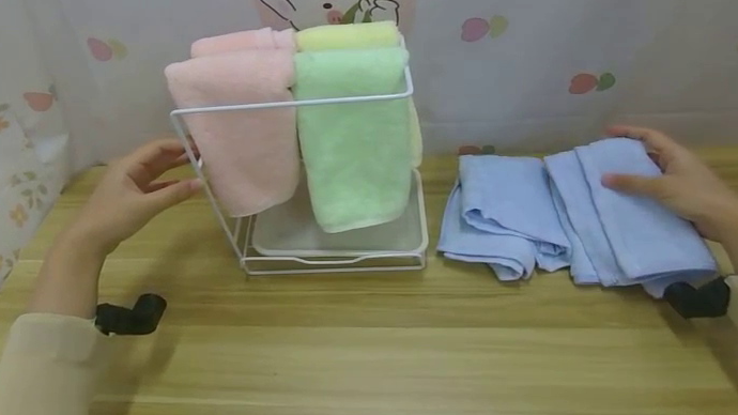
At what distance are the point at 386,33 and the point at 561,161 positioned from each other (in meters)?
0.272

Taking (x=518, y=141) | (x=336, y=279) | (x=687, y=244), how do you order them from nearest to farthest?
1. (x=687, y=244)
2. (x=336, y=279)
3. (x=518, y=141)

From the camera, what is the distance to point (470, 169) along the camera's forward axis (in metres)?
0.603

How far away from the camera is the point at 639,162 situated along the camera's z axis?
1.758 feet

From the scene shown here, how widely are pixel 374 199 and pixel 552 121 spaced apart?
0.309 metres

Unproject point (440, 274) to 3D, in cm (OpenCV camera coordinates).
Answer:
(7.6, 7.8, 57.5)

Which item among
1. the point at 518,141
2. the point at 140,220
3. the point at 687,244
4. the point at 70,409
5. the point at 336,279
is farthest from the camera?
the point at 518,141

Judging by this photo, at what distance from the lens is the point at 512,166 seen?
614 millimetres

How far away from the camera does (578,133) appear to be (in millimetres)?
677

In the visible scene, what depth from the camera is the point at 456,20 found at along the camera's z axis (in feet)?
1.716

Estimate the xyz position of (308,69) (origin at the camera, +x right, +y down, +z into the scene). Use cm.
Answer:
(-4.8, -12.3, 39.3)

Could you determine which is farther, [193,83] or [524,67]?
[524,67]

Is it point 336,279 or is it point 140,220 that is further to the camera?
point 336,279

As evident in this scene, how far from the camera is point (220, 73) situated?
1.283ft

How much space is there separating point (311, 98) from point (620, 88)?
40.6 cm

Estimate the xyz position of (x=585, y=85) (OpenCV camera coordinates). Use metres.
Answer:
(0.255, -0.161, 0.603)

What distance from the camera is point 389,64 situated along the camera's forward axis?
39.5cm

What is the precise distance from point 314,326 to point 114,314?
194 mm

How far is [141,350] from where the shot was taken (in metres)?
0.517

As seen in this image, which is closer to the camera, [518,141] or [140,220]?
[140,220]

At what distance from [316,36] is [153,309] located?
1.008 ft

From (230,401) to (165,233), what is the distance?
25.3 centimetres

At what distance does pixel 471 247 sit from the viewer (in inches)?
21.80
